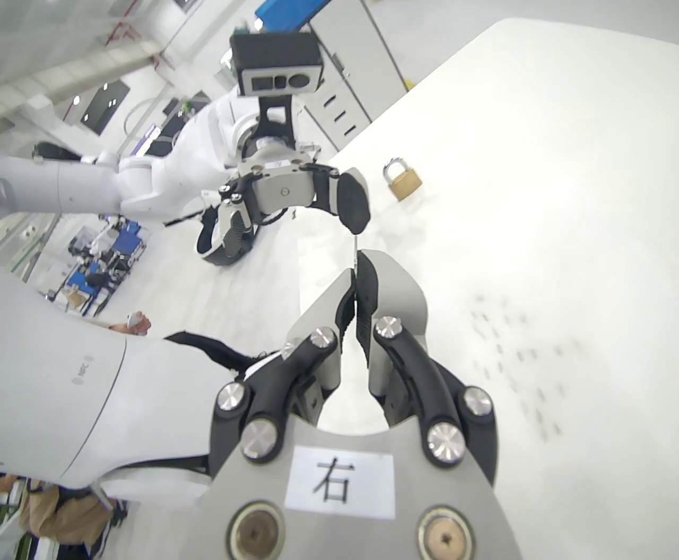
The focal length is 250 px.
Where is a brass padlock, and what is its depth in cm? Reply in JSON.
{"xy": [406, 183], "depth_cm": 37.5}
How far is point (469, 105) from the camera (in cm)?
39.9
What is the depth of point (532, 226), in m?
0.25
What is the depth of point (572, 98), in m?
0.28
